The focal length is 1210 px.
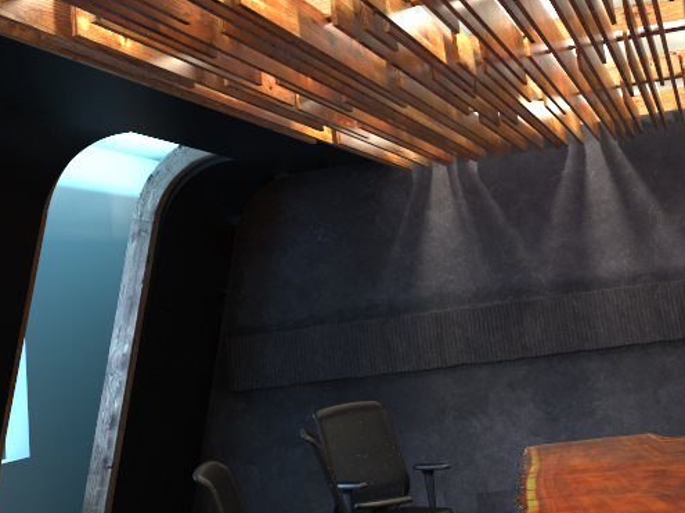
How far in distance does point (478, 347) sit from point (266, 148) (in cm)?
262

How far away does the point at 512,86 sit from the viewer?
7012 mm

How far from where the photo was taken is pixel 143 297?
9.55 meters

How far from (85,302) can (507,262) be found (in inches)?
143

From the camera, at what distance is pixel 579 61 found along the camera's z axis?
266 inches

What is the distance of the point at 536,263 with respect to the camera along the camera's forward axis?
10.3m

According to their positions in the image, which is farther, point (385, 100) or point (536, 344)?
point (536, 344)

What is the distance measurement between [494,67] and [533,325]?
4.24 metres

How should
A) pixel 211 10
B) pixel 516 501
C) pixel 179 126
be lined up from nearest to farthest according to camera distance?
pixel 211 10, pixel 516 501, pixel 179 126

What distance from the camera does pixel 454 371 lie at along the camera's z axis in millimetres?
10466

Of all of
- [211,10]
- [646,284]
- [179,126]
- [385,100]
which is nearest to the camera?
[211,10]

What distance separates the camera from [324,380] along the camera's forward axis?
10795mm

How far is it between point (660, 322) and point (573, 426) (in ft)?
3.54

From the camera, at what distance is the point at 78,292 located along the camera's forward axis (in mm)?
10724

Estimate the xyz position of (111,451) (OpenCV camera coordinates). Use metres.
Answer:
(-1.70, 1.39, 9.53)

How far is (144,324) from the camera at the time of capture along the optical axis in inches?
378

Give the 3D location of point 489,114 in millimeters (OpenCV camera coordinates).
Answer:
(982, -937, 8121)

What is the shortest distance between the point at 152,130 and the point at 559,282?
3992 millimetres

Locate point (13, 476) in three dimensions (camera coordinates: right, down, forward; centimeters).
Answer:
(-242, 156, 959)

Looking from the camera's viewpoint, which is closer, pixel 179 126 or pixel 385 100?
pixel 385 100

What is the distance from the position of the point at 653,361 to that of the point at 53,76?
585 cm

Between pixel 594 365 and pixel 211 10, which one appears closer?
pixel 211 10

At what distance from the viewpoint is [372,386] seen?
35.0 feet
